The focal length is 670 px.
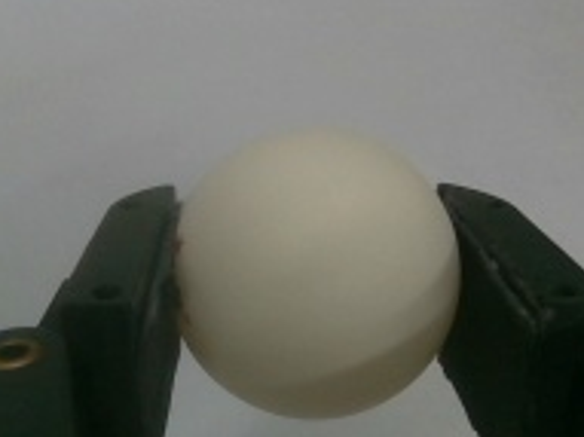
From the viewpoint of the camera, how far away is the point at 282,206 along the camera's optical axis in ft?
0.25

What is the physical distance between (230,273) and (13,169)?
158mm

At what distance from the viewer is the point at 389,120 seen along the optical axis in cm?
26.9

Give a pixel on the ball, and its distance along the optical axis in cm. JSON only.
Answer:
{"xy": [316, 291], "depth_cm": 7.3}

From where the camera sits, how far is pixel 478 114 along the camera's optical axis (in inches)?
11.27

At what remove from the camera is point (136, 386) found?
0.07 metres

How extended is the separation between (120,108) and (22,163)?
0.04 m

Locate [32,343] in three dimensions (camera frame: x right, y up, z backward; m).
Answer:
(-0.025, -0.012, -0.061)

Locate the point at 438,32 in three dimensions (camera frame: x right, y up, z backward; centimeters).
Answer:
(6.7, 8.6, -30.9)

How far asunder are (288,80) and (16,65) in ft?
0.34

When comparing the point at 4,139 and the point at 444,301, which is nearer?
the point at 444,301

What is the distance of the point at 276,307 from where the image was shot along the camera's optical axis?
2.93 inches

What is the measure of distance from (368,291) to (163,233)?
0.03 metres

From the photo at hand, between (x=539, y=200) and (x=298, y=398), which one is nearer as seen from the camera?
(x=298, y=398)

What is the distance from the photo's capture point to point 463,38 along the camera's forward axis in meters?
0.31

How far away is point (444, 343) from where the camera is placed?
8.4cm

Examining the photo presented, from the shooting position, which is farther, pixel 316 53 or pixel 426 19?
pixel 426 19

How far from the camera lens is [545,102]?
0.994 feet
